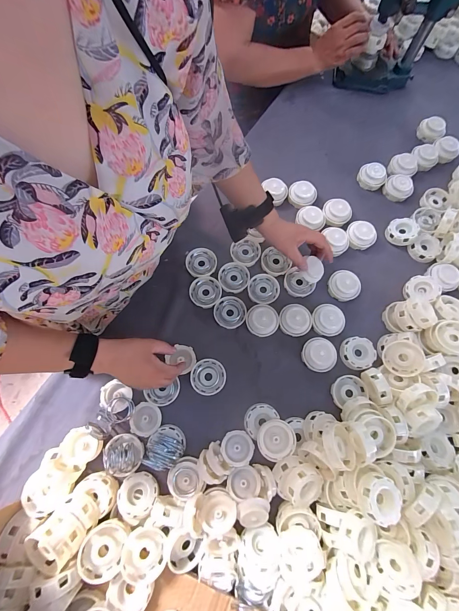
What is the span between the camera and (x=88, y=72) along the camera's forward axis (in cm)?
18.2

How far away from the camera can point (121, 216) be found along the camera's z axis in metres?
0.25

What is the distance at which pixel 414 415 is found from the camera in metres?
0.42

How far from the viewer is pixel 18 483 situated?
422mm

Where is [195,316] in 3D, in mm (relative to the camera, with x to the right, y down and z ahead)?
(-65, 22, 521)

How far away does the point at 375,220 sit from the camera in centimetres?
59.4

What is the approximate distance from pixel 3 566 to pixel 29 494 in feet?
0.25

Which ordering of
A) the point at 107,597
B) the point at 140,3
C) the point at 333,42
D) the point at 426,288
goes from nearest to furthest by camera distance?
1. the point at 140,3
2. the point at 107,597
3. the point at 426,288
4. the point at 333,42

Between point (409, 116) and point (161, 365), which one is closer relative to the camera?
point (161, 365)

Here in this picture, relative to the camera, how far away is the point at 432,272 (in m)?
0.53

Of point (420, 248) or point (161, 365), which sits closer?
point (161, 365)

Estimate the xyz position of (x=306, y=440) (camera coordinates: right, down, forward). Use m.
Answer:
(0.125, 0.220, 0.445)

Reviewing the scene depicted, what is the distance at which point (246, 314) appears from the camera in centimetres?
51.6

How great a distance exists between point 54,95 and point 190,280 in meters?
0.37

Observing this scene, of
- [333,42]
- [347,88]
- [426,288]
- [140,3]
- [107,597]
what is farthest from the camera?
[347,88]

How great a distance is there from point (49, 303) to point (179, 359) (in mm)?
261

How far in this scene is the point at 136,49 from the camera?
19.3cm

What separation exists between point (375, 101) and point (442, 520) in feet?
2.86

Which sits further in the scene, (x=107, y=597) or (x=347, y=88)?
(x=347, y=88)

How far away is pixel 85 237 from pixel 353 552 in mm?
501

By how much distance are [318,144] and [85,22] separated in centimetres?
62.4

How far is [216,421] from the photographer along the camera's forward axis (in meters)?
0.46

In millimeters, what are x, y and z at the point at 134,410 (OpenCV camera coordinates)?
(-158, 174, 456)
